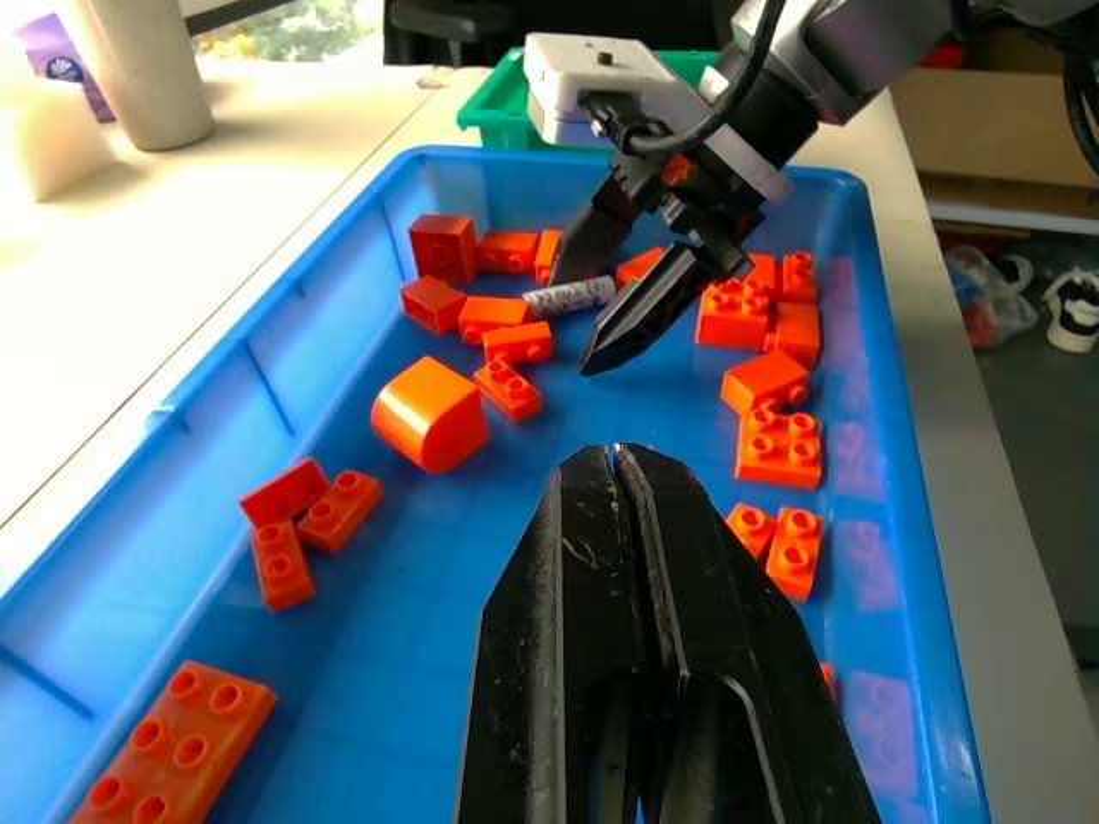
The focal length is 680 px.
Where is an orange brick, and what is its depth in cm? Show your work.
Position in the image: (777, 445)
Opposite edges: (739, 441), (821, 453)
Span in pixels = sqrt((821 - 739)**2 + (453 - 441)**2) = 83 px
Real span ~ 2.9 cm
Distance = focal length * real span / span in pixels = 680 * 2.9 / 83 = 23.8 cm
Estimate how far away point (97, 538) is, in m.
0.192
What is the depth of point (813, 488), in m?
0.246
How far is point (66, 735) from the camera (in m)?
0.187
